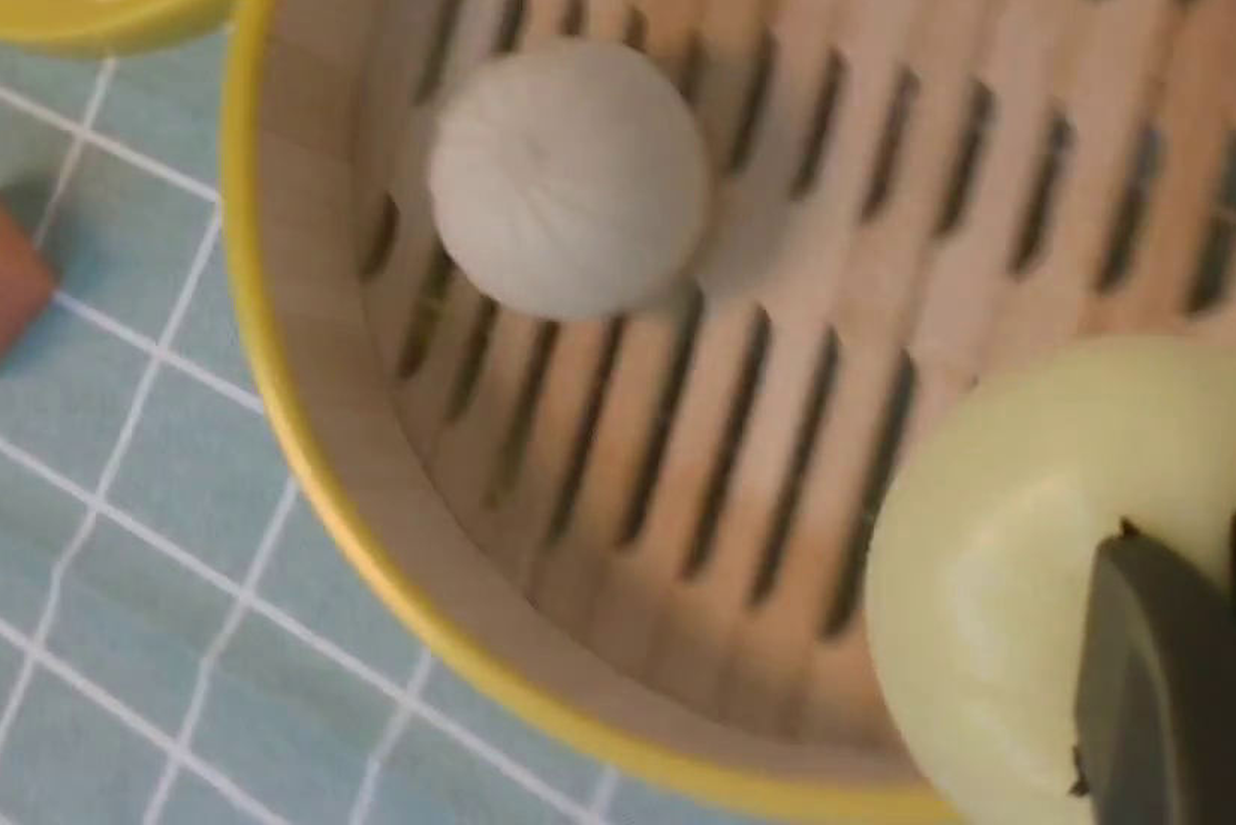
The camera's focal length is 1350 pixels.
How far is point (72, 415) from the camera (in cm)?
35.6
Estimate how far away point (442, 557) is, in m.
0.249
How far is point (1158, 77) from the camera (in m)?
0.236
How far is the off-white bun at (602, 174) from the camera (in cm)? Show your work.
Real size ≈ 4.9 cm
Edges: (435, 221), (703, 146)
Apparent size = √((703 − 435)² + (221 − 146)²) = 278 px
Distance from the camera = focal length × real size ÷ apparent size = 1350 × 4.9 ÷ 278 = 23.8 cm
